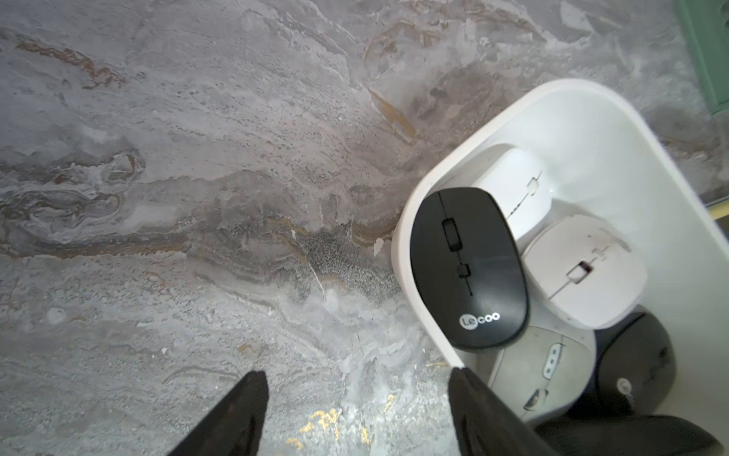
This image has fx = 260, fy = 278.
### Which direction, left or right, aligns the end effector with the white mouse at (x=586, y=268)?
Right.

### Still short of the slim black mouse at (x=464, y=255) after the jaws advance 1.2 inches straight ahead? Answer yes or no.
Yes.

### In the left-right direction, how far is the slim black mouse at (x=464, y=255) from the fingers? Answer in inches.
2.2 inches right.

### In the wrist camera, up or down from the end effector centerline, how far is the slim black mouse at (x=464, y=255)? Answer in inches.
0.7 inches up.

